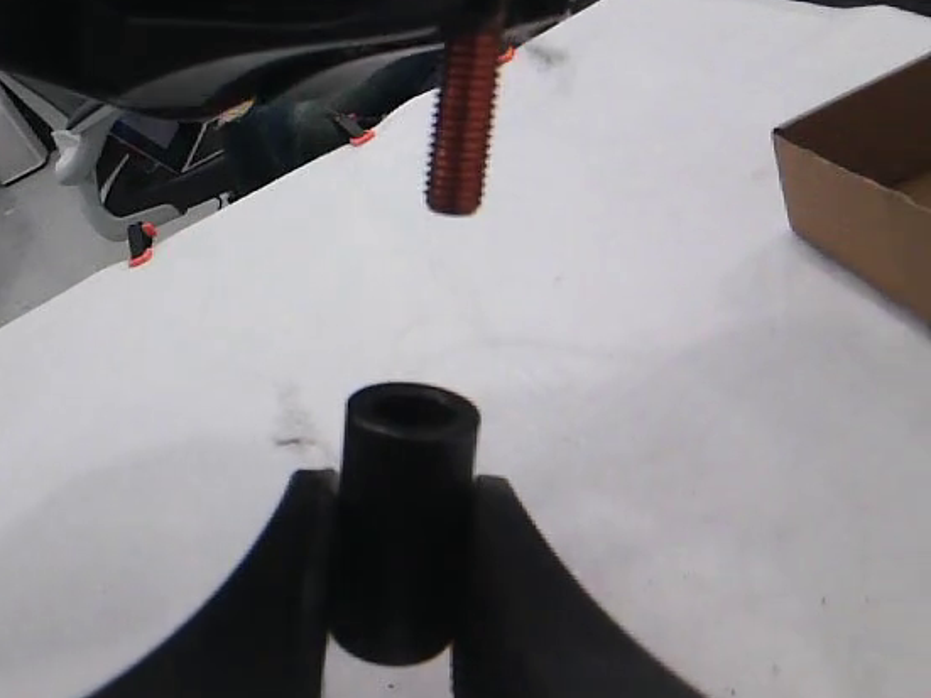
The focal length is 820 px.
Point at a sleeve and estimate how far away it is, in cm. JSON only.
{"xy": [408, 514], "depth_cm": 10.3}
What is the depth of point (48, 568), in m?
0.389
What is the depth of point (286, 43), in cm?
12.5
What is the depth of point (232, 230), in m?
0.618
